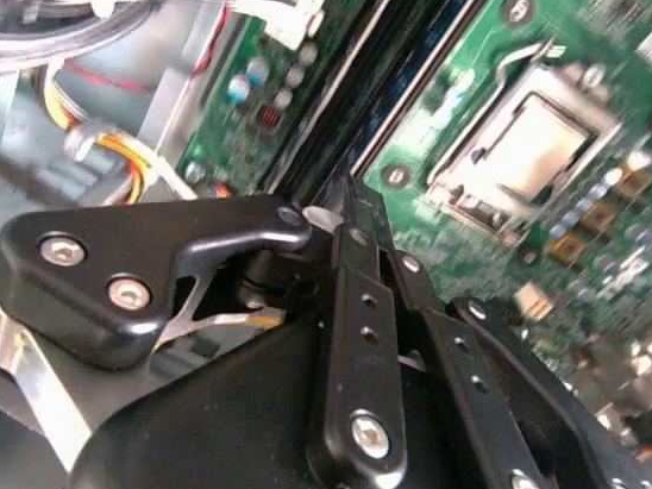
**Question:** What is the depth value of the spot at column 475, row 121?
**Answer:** 18.4 cm

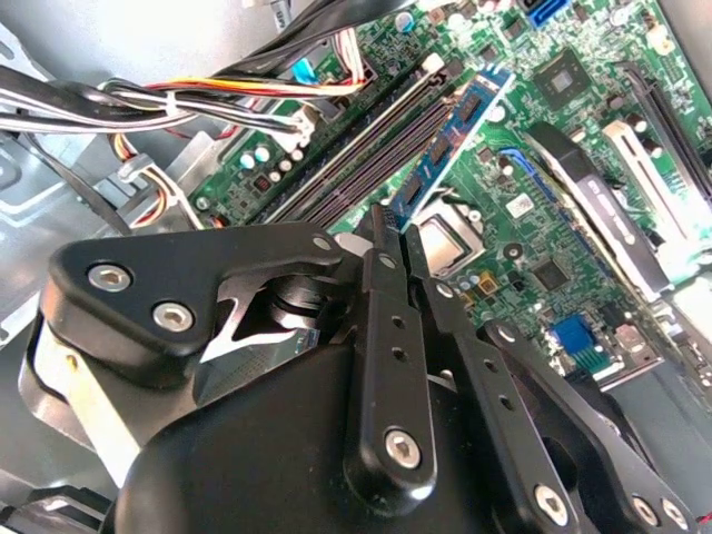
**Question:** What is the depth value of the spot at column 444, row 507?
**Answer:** 6.7 cm

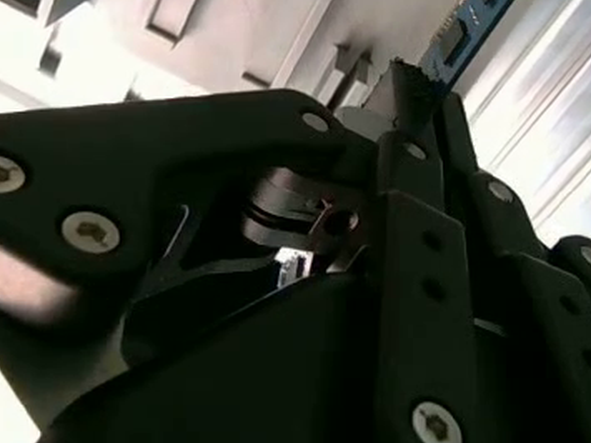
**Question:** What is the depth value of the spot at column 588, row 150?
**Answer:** 29.5 cm

